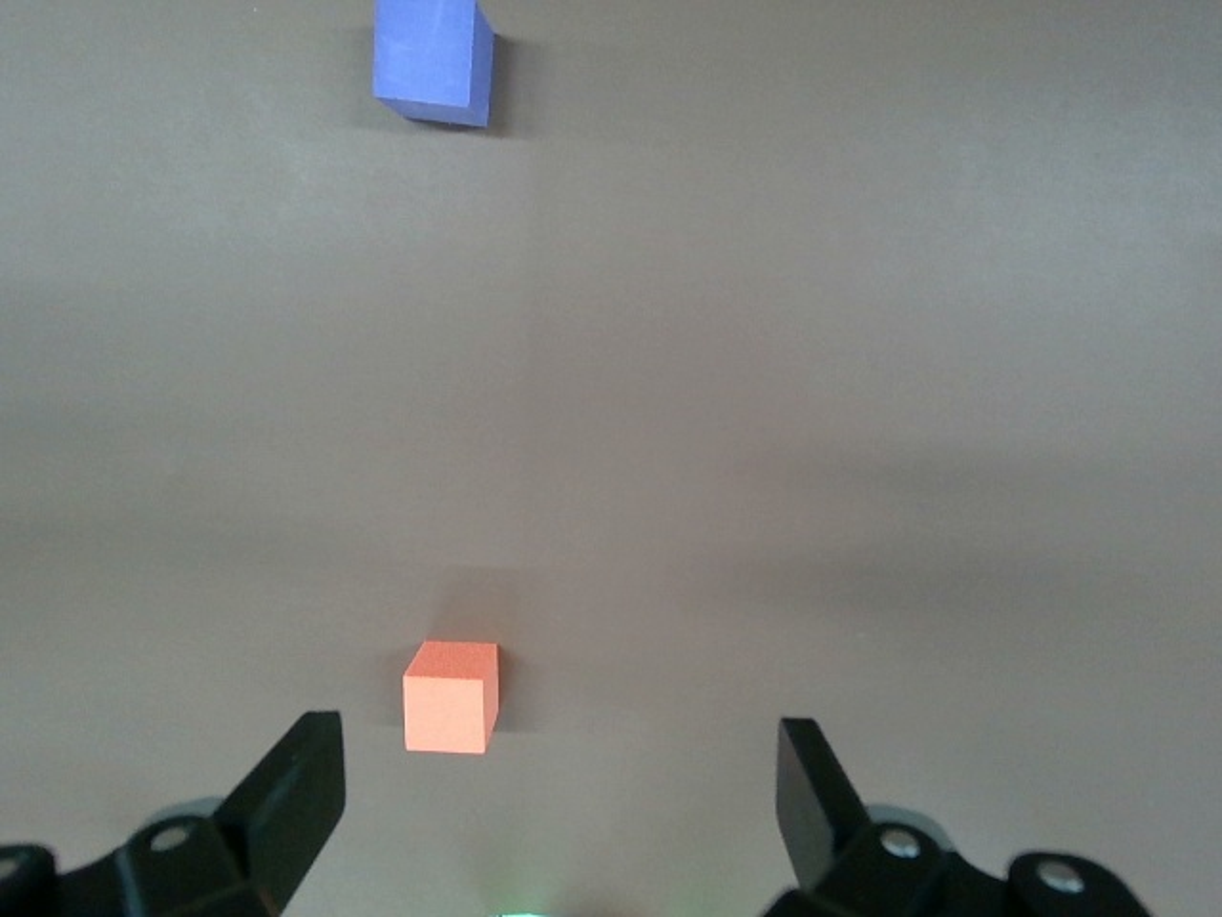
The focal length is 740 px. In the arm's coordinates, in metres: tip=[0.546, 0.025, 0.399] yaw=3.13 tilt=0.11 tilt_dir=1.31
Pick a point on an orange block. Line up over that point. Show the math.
Orange block: at (451, 692)
Going straight down, the gripper lands at: (609, 424)
Gap right in the image: about -0.120 m
Gap up in the image: about -0.193 m
Image right, in the arm's axes = (cos(yaw), sin(yaw)) = (cos(3.13), sin(3.13)) = (-1.000, 0.012)
Image up, in the arm's axes = (-sin(yaw), cos(yaw)) = (-0.012, -1.000)
Move = gap right * image right + gap up * image up = -0.120 * (-1.000, 0.012) + (-0.193) * (-0.012, -1.000) = (0.122, 0.192) m
Target = tip + move = (0.546, 0.025) + (0.122, 0.192) = (0.668, 0.217) m
Distance to move = sqrt(0.122^2 + 0.192^2) = 0.227 m
Lined up already (within 0.02 m)? 0.227 >= 0.02, so no
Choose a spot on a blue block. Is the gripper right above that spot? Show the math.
Blue block: at (430, 42)
Going straight down, the gripper lands at: (609, 424)
Gap right in the image: about -0.102 m
Gap up in the image: about 0.246 m
Image right, in the arm's axes = (cos(yaw), sin(yaw)) = (cos(3.13), sin(3.13)) = (-1.000, 0.012)
Image up, in the arm's axes = (-sin(yaw), cos(yaw)) = (-0.012, -1.000)
Move = gap right * image right + gap up * image up = -0.102 * (-1.000, 0.012) + 0.246 * (-0.012, -1.000) = (0.099, -0.247) m
Target = tip + move = (0.546, 0.025) + (0.099, -0.247) = (0.645, -0.222) m
Distance to move = sqrt(0.099^2 + (-0.247)^2) = 0.266 m
Lined up (within 0.02 m)? 0.266 >= 0.02, so no
